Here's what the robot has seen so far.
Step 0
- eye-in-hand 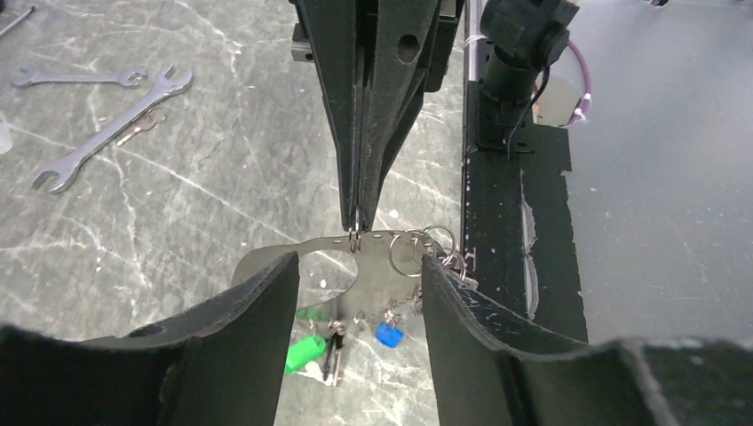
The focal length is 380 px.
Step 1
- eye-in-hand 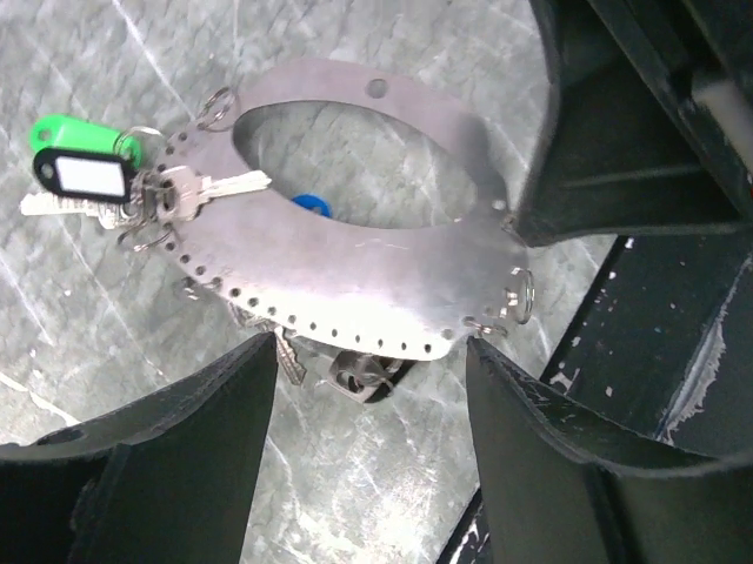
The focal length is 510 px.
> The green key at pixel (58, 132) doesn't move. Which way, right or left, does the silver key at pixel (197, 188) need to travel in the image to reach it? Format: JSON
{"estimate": "left"}
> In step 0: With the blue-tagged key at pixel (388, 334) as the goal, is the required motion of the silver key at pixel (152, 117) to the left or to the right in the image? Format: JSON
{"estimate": "right"}
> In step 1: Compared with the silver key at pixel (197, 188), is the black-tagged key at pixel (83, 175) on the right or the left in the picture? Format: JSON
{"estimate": "left"}
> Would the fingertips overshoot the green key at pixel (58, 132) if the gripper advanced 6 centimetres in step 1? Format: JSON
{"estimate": false}
